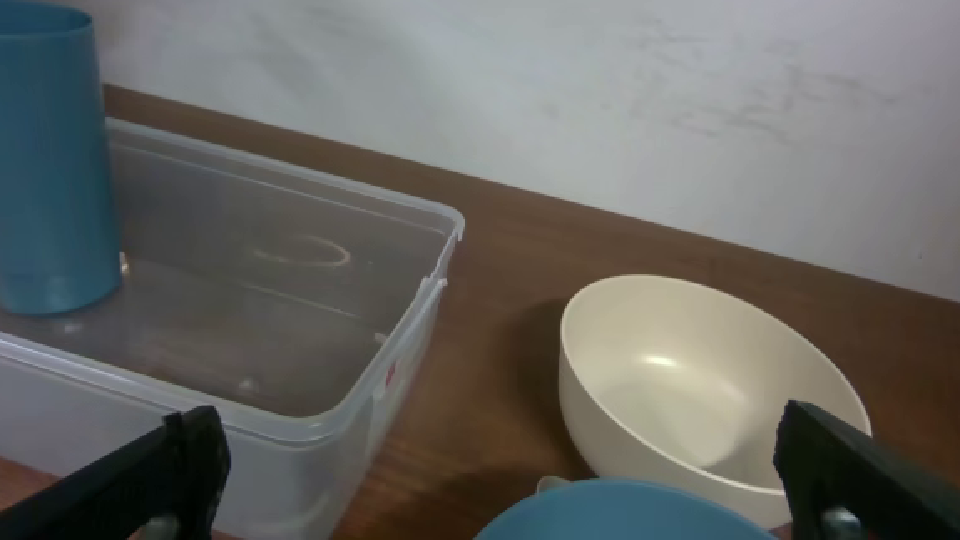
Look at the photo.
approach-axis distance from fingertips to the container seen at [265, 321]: 23.5 cm
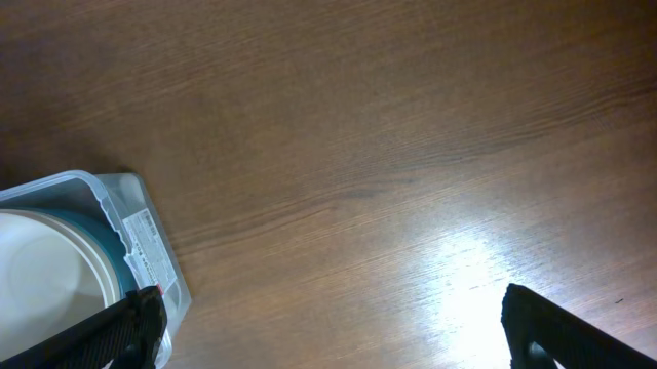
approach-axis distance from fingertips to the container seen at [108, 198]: 17.0 cm
